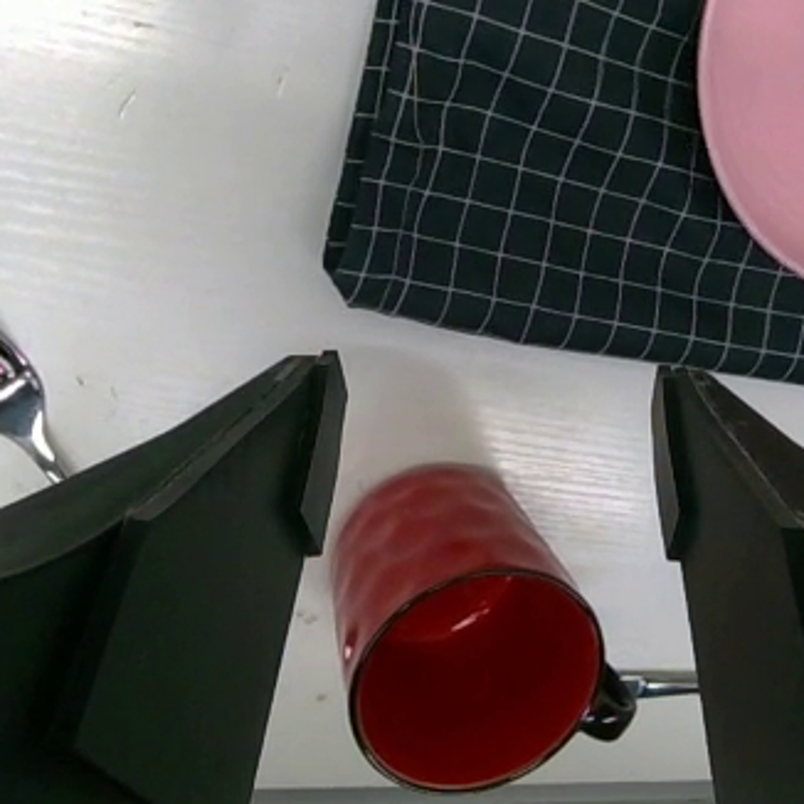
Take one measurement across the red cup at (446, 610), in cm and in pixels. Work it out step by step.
Physical size ≈ 11.4 cm
Opposite edges: (389, 481), (519, 775)
Size in pixels = √((519 - 389)² + (775 - 481)²) = 321 px
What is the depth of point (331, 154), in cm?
34.4
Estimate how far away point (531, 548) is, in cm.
33.4
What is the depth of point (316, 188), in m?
0.345
